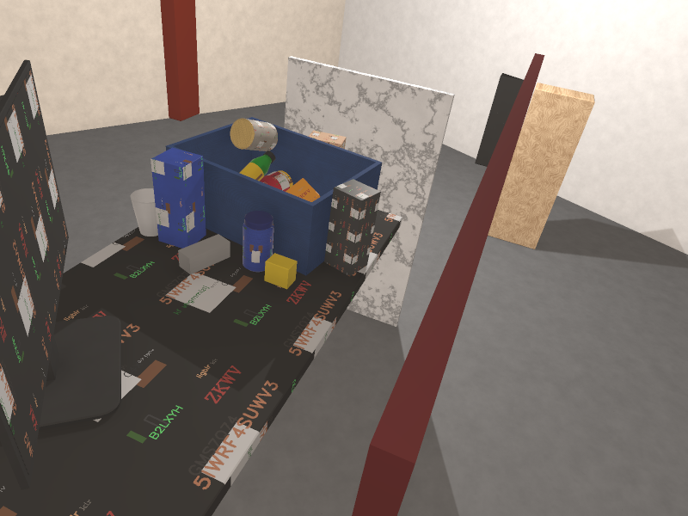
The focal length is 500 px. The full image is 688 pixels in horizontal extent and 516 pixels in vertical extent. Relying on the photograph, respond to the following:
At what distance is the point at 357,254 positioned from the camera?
1.061 m

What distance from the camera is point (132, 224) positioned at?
7.636ft

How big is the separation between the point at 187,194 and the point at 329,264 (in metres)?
0.335

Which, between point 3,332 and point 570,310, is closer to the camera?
point 3,332

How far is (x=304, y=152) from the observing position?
50.72 inches

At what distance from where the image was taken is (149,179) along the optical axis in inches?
106.62

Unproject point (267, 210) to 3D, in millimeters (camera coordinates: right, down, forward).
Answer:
(-161, -100, 1040)

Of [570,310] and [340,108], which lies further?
[570,310]

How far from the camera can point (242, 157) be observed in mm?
1353

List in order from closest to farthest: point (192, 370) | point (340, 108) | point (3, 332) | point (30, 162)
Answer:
point (3, 332)
point (30, 162)
point (192, 370)
point (340, 108)

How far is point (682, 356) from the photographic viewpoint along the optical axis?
2.031m

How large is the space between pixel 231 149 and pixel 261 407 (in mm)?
759

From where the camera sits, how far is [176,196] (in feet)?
3.347

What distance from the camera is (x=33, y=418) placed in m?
0.577

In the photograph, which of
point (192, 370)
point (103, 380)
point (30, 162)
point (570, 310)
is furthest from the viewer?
point (570, 310)

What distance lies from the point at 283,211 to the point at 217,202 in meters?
0.186

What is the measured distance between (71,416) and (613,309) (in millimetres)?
2227

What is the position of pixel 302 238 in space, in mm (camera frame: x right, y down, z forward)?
(-86, -40, 1024)

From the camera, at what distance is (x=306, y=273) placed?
1.064m

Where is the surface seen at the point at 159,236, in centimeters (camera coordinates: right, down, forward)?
(-40.7, -4.7, 109.5)

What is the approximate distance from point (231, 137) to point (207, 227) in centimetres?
24.2

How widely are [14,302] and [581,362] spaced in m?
1.917

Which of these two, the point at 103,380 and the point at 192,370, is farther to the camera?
the point at 192,370
